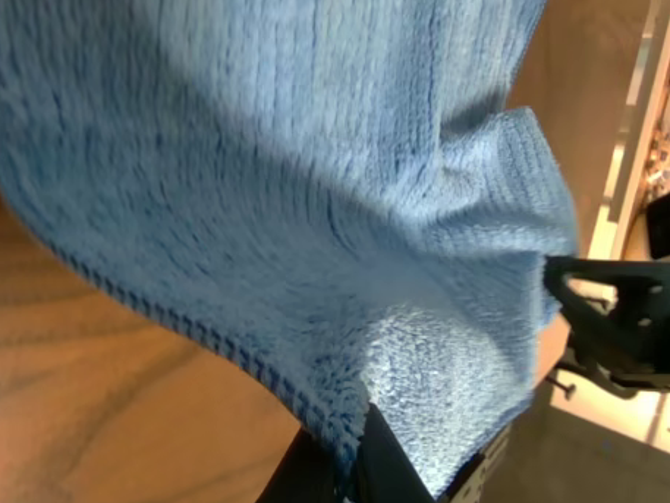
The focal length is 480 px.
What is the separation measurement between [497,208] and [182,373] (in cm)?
21.0

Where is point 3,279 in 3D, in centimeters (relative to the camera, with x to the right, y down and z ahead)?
(-7.9, 0.7, 11.3)

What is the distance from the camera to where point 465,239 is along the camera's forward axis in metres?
0.272

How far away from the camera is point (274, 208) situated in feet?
0.582

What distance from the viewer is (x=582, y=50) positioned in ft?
1.490

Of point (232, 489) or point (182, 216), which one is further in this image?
point (232, 489)

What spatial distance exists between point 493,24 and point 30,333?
0.913ft

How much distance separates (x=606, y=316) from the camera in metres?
0.276

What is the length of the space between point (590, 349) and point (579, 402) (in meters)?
3.491

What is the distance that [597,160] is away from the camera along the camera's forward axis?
64.0 centimetres

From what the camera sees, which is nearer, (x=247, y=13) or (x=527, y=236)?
(x=247, y=13)

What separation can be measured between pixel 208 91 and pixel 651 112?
1.097 meters

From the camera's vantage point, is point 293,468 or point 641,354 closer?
point 293,468

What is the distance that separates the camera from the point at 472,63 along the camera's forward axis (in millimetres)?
272

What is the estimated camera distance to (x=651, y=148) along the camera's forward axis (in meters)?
1.014

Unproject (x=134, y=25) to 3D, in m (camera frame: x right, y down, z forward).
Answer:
(-0.052, -0.058, 0.123)

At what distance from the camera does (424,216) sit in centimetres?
25.5

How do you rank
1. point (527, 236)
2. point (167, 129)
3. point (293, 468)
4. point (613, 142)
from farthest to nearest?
point (613, 142) → point (527, 236) → point (167, 129) → point (293, 468)

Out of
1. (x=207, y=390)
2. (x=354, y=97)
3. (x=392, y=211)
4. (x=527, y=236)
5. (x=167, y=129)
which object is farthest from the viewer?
(x=527, y=236)

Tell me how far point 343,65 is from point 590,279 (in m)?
0.203

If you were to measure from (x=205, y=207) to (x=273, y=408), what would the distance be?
0.328 feet

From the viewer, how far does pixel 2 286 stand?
11.3 centimetres

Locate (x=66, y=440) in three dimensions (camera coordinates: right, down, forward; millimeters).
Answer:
(-77, 54, 135)
